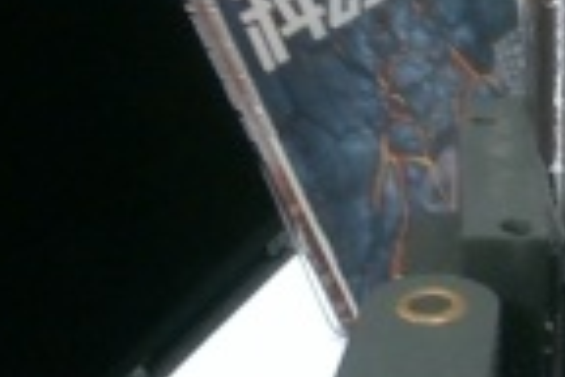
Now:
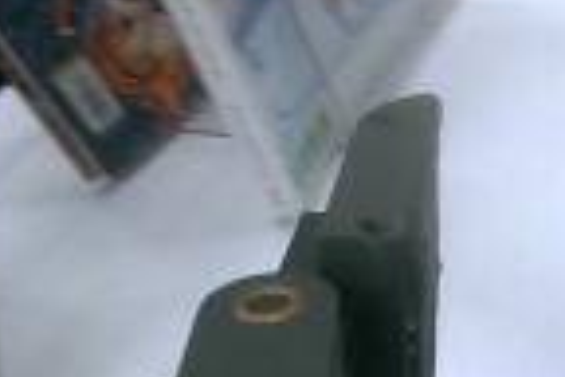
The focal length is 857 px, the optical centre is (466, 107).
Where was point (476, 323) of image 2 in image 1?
out of view
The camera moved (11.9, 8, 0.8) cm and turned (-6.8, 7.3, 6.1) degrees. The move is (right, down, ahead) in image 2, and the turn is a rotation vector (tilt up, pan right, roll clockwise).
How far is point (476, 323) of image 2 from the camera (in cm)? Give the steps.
In image 1: out of view, so can't triangulate
Estimated depth ≈ 32.4 cm
